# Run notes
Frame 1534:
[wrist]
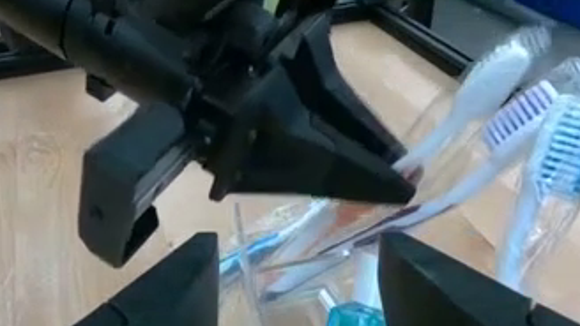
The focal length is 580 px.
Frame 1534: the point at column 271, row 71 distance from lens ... 22 cm.
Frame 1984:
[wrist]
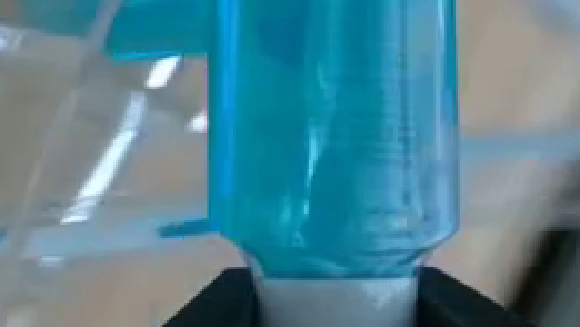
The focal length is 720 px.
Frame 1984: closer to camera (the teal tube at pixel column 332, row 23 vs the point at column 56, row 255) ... The teal tube at pixel column 332, row 23.
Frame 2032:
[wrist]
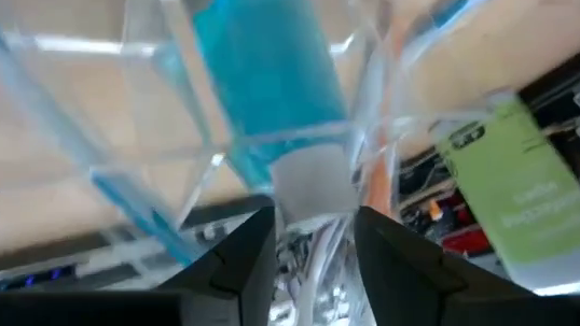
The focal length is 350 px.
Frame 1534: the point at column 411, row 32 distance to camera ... 62 cm.
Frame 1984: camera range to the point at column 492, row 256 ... 35 cm.
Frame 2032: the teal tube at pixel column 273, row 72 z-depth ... 12 cm.
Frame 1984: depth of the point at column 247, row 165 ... 9 cm.
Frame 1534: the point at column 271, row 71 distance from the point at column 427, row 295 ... 15 cm.
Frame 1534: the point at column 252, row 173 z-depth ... 23 cm.
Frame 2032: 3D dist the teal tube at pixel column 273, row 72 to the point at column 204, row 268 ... 7 cm.
